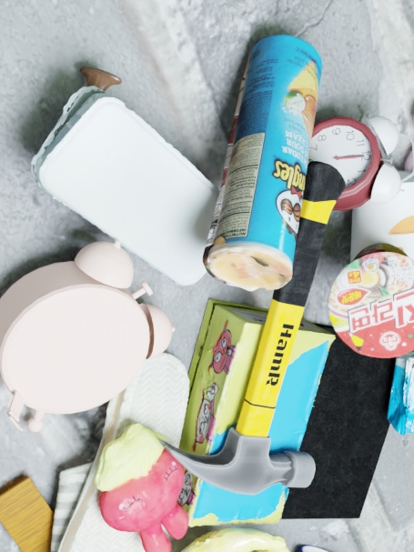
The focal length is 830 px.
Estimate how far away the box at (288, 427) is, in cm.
86.1
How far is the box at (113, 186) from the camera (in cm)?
71.3
